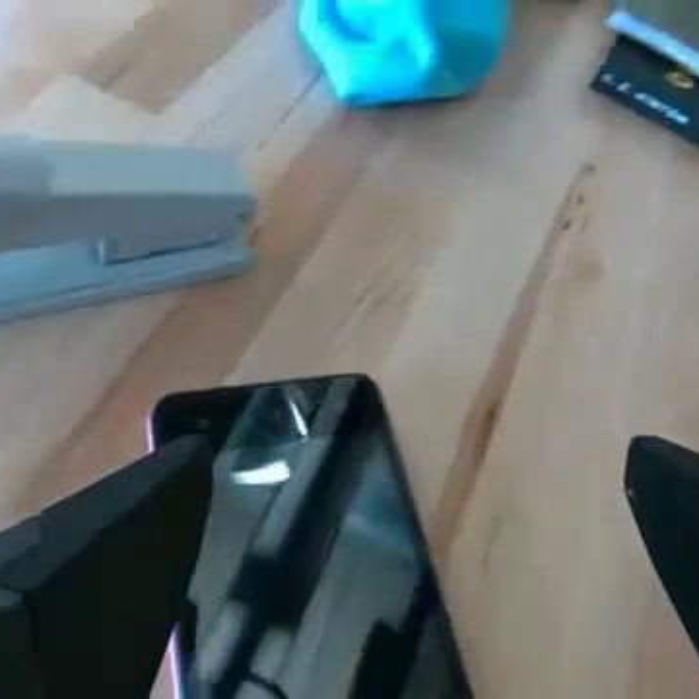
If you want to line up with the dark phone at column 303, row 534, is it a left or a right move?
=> left
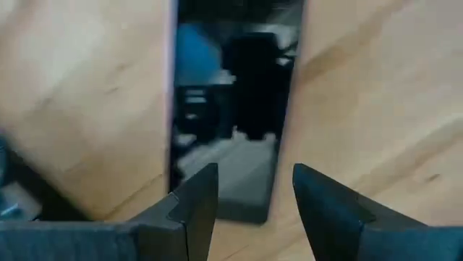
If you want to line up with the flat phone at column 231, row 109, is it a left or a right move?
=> left
